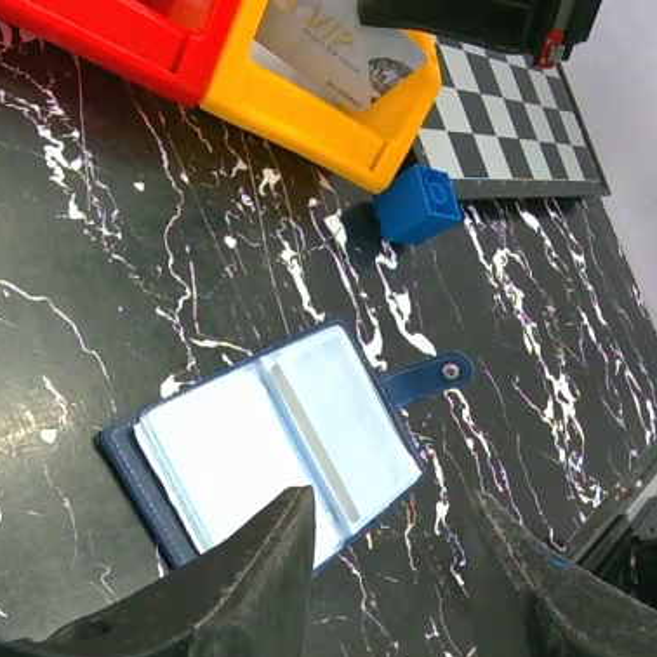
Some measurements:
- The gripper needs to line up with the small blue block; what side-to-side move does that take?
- right 0.6 inches
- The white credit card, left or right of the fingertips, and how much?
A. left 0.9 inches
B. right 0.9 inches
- A
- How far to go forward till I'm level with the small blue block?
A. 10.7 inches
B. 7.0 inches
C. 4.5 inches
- A
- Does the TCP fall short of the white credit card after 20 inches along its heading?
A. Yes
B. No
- B
